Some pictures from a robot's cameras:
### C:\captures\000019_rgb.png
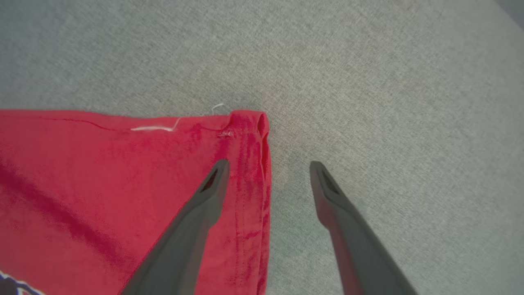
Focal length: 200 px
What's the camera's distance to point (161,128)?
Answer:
13.3 centimetres
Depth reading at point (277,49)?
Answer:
13.5 centimetres
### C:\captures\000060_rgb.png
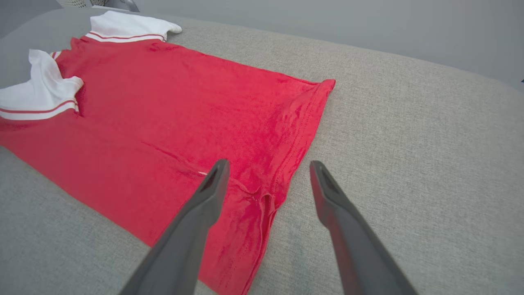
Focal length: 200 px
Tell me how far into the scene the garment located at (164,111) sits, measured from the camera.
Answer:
25.2 centimetres
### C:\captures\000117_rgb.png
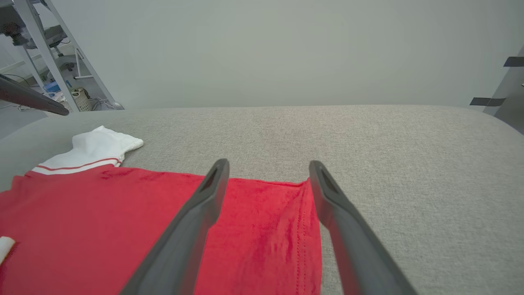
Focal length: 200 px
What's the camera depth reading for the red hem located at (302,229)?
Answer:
17.0 centimetres
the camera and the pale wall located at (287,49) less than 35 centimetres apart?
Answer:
No
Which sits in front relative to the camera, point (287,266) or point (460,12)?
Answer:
Point (287,266)
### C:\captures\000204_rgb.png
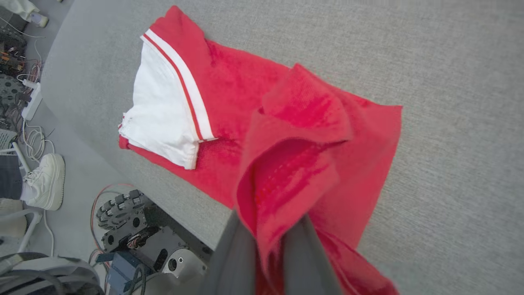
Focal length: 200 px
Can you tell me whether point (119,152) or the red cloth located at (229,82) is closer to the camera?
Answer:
The red cloth located at (229,82)
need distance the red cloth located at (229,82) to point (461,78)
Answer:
20.2 centimetres
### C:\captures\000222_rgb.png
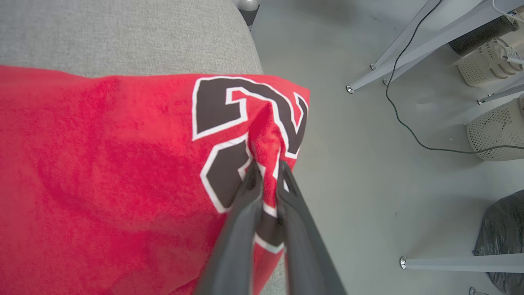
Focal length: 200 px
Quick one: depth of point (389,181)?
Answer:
79.4 centimetres
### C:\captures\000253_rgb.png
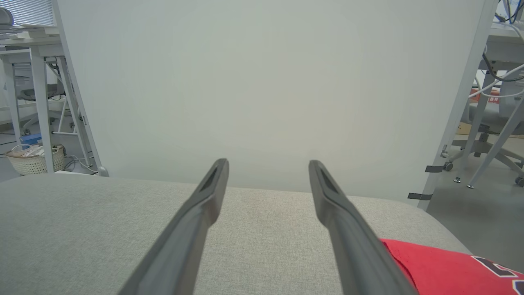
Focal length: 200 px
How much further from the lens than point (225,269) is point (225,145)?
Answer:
40.6 centimetres
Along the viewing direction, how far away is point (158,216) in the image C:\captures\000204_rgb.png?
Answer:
51.1 centimetres
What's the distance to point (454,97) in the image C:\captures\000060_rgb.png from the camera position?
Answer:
25.5 centimetres
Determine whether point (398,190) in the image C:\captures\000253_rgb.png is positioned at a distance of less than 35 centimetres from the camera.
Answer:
No
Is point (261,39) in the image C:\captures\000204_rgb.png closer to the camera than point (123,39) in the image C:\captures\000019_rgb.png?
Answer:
No
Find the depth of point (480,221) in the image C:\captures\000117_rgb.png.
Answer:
17.4 centimetres
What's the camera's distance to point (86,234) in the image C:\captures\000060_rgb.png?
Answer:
19.5 centimetres
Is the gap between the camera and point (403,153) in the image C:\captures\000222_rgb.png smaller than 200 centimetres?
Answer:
Yes
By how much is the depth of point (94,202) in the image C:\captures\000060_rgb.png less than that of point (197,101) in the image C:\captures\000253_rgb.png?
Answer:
43.6 centimetres
